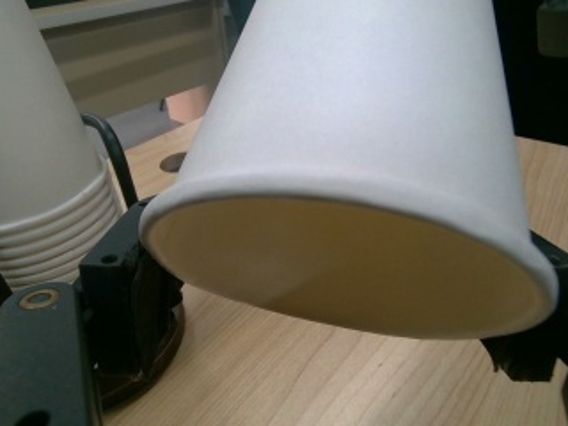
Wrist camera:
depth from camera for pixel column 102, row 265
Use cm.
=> about 7.1 centimeters
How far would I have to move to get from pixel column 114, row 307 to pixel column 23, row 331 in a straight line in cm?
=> about 1.6 centimeters
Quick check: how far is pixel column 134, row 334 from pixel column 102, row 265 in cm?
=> about 1.6 centimeters
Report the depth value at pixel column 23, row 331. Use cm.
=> about 5.9 centimeters
